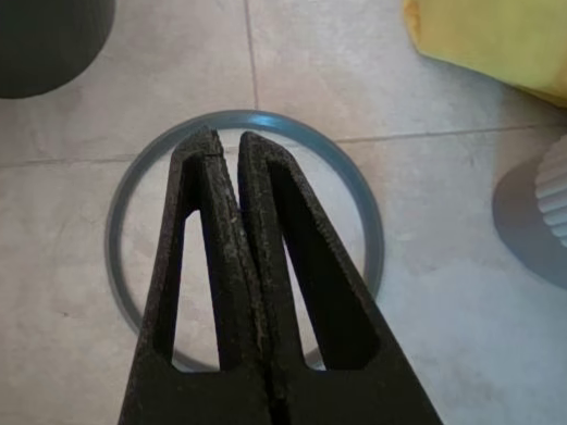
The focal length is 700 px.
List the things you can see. I can see a black gripper, a grey ring, a dark rounded object, something yellow, and a pale ribbed object on a tiled surface.
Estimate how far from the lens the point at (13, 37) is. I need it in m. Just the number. 0.504
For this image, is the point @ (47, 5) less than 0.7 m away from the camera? yep
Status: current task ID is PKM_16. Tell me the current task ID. The current task ID is PKM_16.
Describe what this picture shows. A black two-fingered gripper reaches over a thin grey ring lying on beige tiles, with a few other objects partly visible around the edges.
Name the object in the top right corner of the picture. A piece of yellow material
